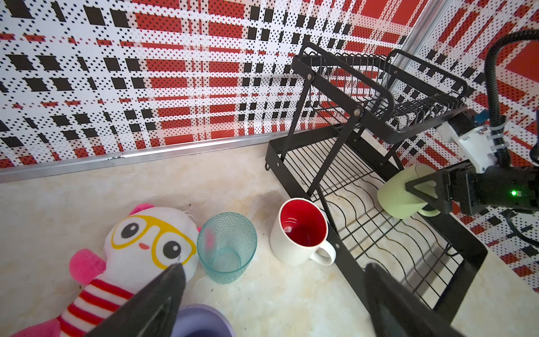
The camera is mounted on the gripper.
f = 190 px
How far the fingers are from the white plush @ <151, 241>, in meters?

approximately 0.215 m

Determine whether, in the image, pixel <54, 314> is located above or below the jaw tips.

below

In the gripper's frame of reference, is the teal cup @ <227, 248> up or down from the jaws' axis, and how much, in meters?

down by 0.180 m

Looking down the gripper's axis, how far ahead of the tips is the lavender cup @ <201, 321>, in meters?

approximately 0.046 m

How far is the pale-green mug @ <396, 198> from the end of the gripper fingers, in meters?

approximately 0.406 m

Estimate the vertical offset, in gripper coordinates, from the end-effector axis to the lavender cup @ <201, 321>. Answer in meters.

down by 0.137 m

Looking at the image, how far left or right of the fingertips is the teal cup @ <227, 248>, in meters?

left by 0.078 m

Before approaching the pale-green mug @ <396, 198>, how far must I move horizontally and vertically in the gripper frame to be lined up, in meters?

right by 0.265 m; down by 0.150 m

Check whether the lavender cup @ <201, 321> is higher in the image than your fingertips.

no

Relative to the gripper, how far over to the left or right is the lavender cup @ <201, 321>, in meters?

left by 0.074 m

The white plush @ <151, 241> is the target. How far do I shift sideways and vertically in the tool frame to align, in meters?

left by 0.154 m; down by 0.100 m

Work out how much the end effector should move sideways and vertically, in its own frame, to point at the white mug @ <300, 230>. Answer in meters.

right by 0.055 m; down by 0.186 m

